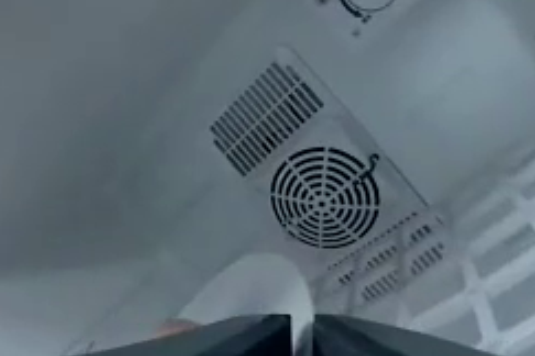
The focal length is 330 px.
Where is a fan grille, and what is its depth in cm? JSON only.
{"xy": [320, 192], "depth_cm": 24.5}
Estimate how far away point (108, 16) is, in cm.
12.6
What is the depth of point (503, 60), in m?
0.19
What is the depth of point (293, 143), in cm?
24.5
